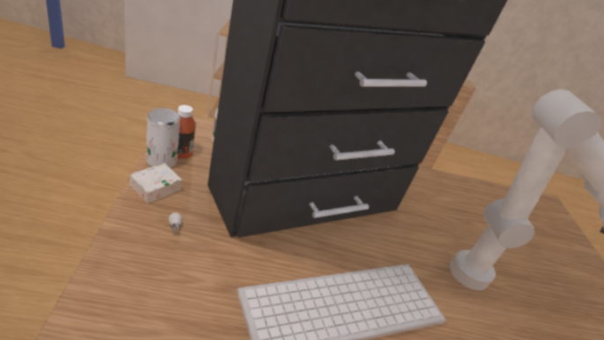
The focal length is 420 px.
Prompt: Checking: how far is the box seen at (156, 182) from my camera right now in cm?
Response: Around 82.8cm

Prompt: Estimate how far from the lens the can seen at (162, 137) is. (Unit: cm)
Response: Around 85.5cm

Prompt: What's the z-distance of the bulb seen at (175, 222) from the camera in cm?
Response: Around 77.0cm

Prompt: What is the distance between the bulb seen at (175, 222) and the can seen at (162, 137), measured point to point in cm?
Response: Around 19.3cm

Prompt: In terms of distance to the camera, which is greater: point (328, 203) or point (28, 324)?
Response: Point (28, 324)

Prompt: Which is closest to the camera between the keyboard seen at (334, 311) and point (440, 134)?
Response: The keyboard seen at (334, 311)

Prompt: Does point (440, 141) fall at a range of less than 420cm from the camera? (Y/N)
Response: Y

